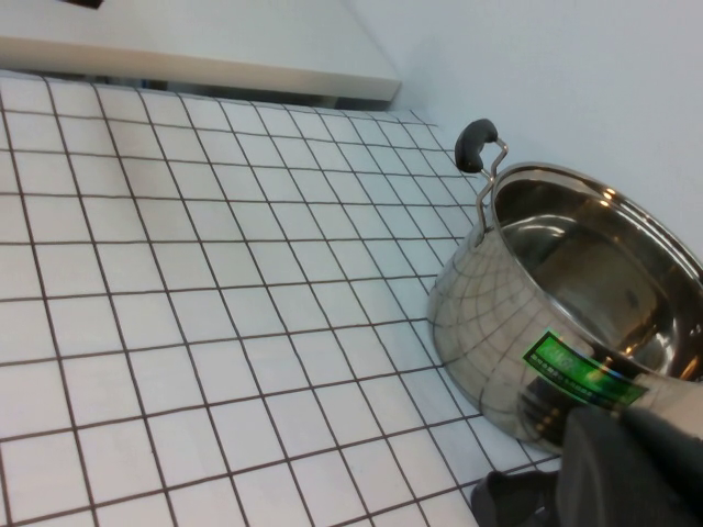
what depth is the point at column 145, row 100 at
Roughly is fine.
around 64cm
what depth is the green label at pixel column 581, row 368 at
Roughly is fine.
around 46cm
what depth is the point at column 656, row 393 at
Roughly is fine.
around 46cm
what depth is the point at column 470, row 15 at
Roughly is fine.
around 81cm
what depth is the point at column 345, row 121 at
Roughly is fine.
around 78cm
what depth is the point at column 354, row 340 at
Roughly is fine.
around 53cm
